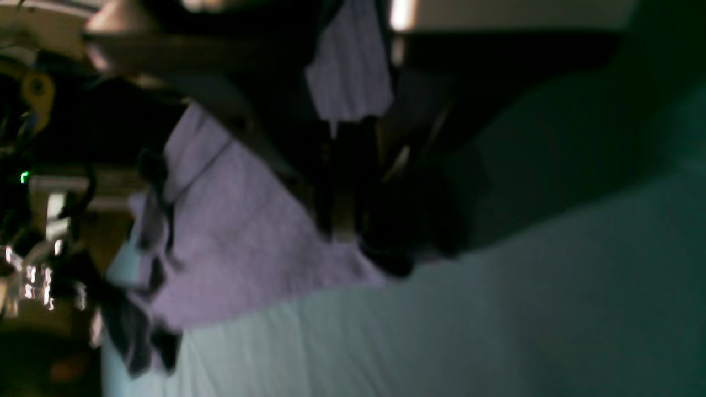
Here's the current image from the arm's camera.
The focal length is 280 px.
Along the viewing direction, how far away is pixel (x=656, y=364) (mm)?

80 mm

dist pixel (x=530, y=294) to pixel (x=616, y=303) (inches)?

0.9 in

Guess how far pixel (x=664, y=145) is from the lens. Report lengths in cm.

7.9 cm

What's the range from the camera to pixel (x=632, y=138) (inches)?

3.3 in

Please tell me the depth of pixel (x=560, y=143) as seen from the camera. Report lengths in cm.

9.8 cm

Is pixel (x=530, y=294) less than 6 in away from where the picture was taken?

yep

